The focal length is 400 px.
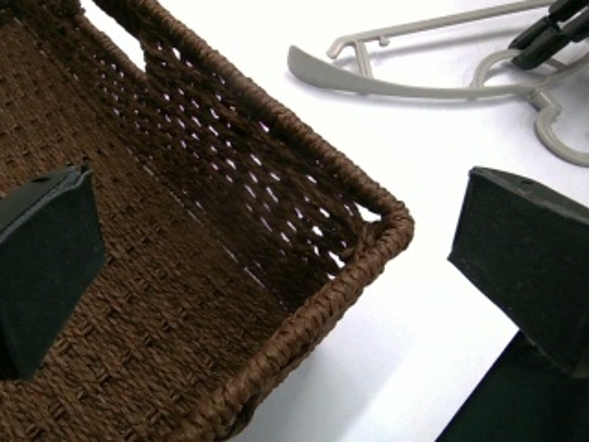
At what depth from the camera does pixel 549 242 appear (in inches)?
2.98

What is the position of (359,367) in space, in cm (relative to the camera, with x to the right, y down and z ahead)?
(3.5, 7.9, 22.0)

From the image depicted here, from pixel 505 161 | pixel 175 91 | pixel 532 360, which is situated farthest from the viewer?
pixel 505 161

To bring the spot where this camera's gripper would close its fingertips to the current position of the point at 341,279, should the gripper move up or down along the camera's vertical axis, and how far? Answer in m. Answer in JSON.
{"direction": "down", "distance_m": 0.021}

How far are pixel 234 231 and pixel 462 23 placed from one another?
1.248ft

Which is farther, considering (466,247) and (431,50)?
(431,50)

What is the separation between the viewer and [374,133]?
0.326m

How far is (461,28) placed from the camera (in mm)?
442

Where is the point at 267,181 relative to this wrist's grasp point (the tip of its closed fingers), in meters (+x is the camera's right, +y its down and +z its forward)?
(-0.006, -0.012, 0.063)

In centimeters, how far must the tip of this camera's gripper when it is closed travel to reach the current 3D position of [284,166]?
5.2

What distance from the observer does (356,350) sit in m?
0.225

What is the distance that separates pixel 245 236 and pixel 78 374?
0.353ft

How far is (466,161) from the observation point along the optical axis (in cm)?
33.0

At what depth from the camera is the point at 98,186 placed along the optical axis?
0.807 feet

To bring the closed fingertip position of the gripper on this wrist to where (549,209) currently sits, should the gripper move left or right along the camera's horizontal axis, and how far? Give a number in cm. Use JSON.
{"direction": "right", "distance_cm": 5.1}

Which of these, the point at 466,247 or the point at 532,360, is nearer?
the point at 466,247

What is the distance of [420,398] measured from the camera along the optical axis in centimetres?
21.9

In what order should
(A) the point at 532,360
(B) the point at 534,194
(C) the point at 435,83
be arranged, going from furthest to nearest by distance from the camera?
(C) the point at 435,83 > (A) the point at 532,360 > (B) the point at 534,194

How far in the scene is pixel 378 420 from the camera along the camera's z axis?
0.680 feet

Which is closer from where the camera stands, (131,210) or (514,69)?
(131,210)

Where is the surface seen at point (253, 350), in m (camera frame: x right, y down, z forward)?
(-0.022, 0.069, 0.210)

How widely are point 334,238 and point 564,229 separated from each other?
0.293 ft

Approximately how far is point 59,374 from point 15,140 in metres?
0.164

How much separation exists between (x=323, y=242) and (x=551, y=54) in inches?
14.10

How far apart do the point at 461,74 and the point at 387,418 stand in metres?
0.323

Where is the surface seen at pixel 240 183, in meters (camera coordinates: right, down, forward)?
(-0.026, -0.018, 0.189)

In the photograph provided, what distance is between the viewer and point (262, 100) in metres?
0.146
